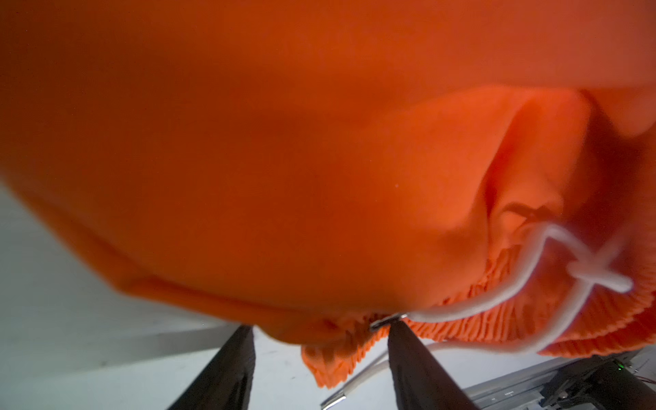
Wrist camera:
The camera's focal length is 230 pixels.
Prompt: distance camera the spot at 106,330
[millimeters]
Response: 76 millimeters

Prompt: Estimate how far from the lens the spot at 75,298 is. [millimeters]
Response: 68 millimeters

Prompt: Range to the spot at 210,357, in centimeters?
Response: 9.5 centimeters

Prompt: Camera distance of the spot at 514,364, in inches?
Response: 8.7 inches

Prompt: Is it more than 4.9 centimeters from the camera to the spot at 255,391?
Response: yes

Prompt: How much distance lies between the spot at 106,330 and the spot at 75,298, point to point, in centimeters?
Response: 1.5 centimeters

